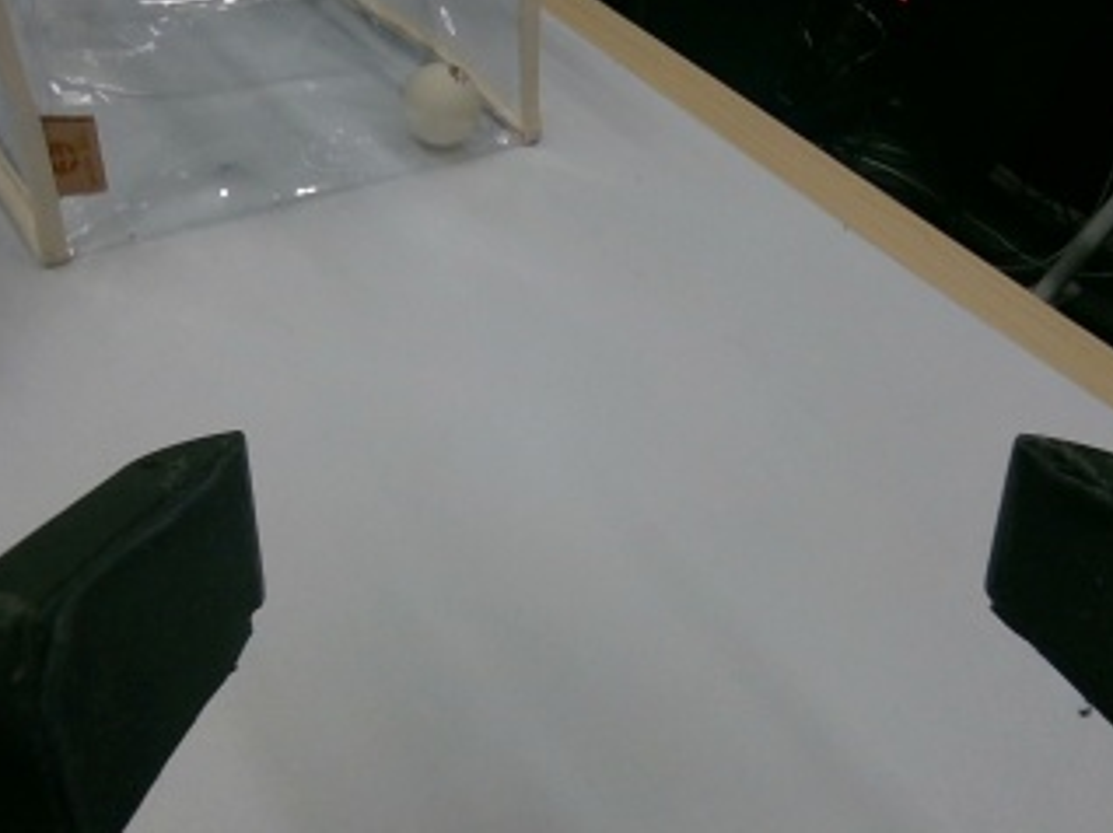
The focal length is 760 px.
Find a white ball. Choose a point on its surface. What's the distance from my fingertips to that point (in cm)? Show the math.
Where the fingertips would meet: at (618, 470), depth ≈ 11.2 cm
White ball: at (442, 103), depth ≈ 38.0 cm
Ahead = object depth − fingertip depth = 38.0 − 11.2 = 26.8 cm
Right of the fingertips ≈ -6.6 cm
Down from the fingertips ≈ -16.4 cm
Straight-line distance = √(ahead² + right² + down²) = √(26.8² + (-6.6)² + (-16.4)²) = 32.1 cm
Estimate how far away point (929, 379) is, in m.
0.346
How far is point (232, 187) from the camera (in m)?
0.352
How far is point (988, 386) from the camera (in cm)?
34.9
